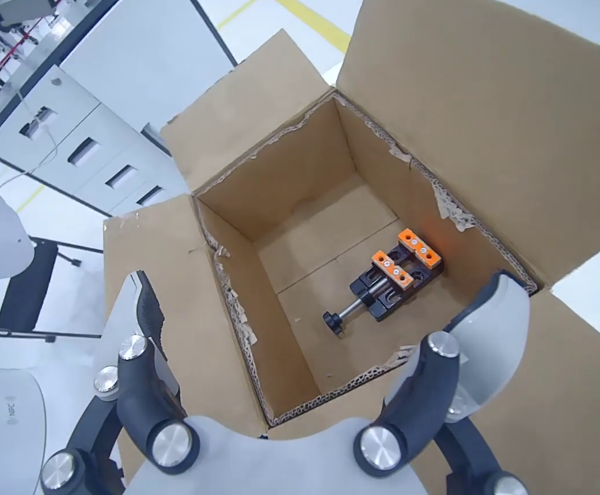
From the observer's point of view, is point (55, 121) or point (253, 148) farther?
point (55, 121)

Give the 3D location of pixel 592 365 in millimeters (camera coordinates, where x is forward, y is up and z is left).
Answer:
(165, -69, -172)

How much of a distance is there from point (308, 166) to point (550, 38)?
0.994 ft

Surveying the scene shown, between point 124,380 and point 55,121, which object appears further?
point 55,121

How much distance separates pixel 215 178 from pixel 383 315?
11.20 inches

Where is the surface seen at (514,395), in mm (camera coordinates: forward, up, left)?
(174, -91, -130)

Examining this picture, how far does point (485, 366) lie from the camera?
0.077 m

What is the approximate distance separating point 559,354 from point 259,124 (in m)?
0.364

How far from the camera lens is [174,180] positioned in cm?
106.0

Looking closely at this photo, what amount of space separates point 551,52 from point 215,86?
375mm

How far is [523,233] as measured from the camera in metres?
0.194

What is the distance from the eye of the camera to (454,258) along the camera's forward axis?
1.006 ft

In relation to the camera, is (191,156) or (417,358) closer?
(417,358)

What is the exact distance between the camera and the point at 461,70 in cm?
20.7

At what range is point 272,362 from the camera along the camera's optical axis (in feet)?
0.954

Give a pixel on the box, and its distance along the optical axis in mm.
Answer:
(483, 125), 202 mm

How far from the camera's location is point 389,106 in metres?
0.274

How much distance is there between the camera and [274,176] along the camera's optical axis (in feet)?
1.359
